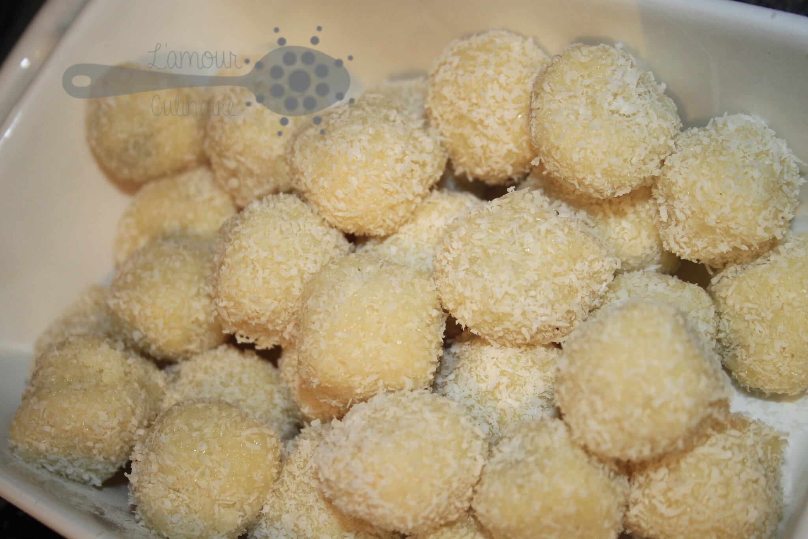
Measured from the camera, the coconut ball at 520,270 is 6.9 inches away.
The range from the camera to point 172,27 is 8.6 inches.
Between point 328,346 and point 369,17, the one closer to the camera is point 328,346.
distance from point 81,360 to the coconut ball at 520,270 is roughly 3.7 inches
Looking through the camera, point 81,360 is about 7.7 inches away.
